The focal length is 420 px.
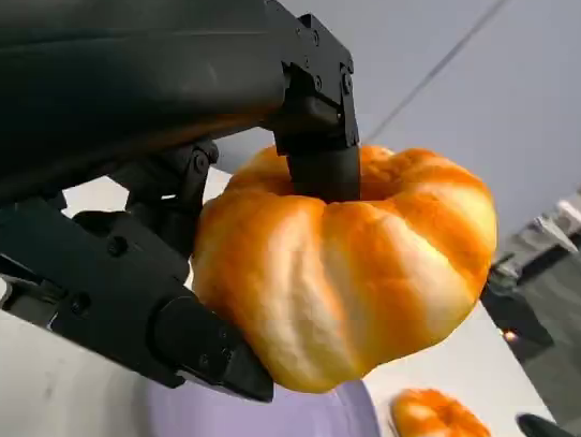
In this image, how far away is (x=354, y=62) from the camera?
45.8cm

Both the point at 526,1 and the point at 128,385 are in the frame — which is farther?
the point at 526,1

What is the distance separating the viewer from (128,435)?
0.806 ft

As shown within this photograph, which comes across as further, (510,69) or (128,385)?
(510,69)

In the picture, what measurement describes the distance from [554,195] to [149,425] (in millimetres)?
669

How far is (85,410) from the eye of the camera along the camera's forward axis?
0.792ft

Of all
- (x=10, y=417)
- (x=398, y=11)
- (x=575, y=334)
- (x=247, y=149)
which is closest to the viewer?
(x=10, y=417)

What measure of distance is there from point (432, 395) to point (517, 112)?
371mm

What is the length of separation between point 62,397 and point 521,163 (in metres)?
0.618

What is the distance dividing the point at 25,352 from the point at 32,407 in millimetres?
32

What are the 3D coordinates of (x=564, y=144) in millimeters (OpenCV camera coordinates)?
(387, -105, 590)

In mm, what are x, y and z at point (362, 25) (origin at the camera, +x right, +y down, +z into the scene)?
(74, -199, 433)

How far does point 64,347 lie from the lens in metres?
0.258

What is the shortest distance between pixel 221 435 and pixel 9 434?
0.122 m

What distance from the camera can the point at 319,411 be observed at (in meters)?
0.335

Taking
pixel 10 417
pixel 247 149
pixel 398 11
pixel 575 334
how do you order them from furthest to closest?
1. pixel 575 334
2. pixel 247 149
3. pixel 398 11
4. pixel 10 417

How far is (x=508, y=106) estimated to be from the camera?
20.93 inches

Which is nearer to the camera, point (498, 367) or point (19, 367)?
point (19, 367)

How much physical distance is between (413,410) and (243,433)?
6.54 inches

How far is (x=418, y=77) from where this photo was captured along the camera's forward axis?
0.484 metres

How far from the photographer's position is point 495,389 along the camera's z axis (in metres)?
0.527

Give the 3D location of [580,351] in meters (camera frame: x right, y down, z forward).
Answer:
(1.605, 0.740, 2.308)

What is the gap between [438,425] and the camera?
14.17 inches
